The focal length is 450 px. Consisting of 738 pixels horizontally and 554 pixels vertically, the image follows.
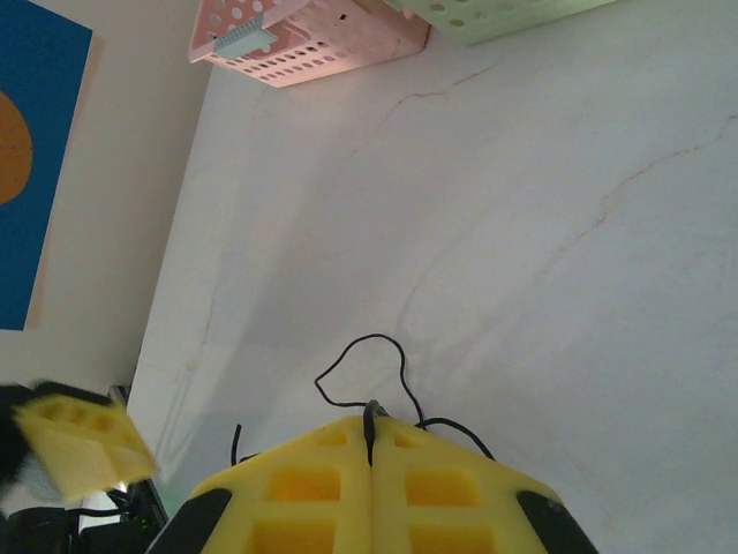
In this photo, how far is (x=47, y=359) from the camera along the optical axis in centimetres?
63.7

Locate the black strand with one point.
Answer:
(370,406)

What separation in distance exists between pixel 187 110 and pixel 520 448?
2.215ft

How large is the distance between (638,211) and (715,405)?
2.83 inches

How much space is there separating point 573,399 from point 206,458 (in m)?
0.346

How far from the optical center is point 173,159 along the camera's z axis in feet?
2.236

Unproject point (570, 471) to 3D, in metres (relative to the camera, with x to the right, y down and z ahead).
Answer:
(0.078, 0.075, 0.173)

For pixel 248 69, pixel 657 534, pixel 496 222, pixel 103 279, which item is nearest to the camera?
pixel 657 534

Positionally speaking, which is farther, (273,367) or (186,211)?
(186,211)

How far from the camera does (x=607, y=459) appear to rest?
0.539ft

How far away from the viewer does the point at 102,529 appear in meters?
0.430

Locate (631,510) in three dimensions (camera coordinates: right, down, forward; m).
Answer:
(0.092, 0.081, 0.156)

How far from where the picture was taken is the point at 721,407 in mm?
143

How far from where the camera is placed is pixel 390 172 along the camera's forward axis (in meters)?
0.285

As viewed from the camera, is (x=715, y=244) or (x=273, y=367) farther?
(x=273, y=367)

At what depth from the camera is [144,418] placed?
0.560 meters

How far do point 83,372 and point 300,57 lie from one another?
0.591 m

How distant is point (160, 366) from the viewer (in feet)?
1.786
